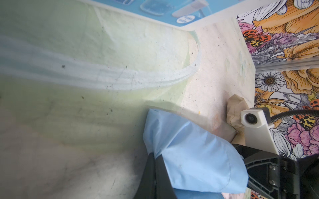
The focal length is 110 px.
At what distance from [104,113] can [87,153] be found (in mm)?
29

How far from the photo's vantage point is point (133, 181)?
0.365 ft

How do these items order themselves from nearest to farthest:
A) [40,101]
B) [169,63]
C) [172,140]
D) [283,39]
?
[40,101] < [172,140] < [169,63] < [283,39]

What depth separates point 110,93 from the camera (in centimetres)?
9.5

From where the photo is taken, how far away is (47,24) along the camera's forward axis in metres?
0.069

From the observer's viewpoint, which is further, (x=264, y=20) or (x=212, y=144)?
(x=264, y=20)

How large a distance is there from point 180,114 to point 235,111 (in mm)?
183

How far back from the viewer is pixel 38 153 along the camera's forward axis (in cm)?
6.7

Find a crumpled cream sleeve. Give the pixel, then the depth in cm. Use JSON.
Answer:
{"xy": [235, 112], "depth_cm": 26.4}

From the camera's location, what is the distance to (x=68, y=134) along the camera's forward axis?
2.99 inches

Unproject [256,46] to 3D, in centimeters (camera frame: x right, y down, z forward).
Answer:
(49.4, -23.0, 54.7)

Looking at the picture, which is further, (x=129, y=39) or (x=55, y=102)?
(x=129, y=39)

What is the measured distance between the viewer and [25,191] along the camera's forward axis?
0.208 ft

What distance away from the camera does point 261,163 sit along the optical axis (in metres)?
0.182

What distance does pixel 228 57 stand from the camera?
1.034 feet

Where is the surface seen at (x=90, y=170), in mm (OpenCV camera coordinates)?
(-50, 53, 85)

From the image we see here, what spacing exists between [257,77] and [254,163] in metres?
0.769
